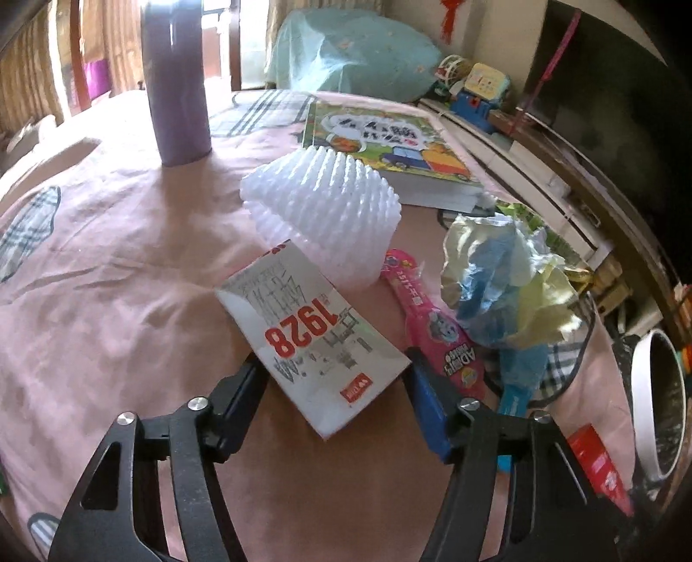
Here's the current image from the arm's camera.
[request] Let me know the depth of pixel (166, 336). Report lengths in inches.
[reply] Approx. 4.9 inches
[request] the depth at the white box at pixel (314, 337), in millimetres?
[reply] Approx. 104 millimetres
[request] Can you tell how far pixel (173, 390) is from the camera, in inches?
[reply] Approx. 4.3 inches
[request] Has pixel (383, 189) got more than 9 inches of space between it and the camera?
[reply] No
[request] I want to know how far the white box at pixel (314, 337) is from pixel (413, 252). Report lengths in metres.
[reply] Approx. 0.107 metres
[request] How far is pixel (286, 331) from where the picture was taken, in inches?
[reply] Approx. 4.1 inches
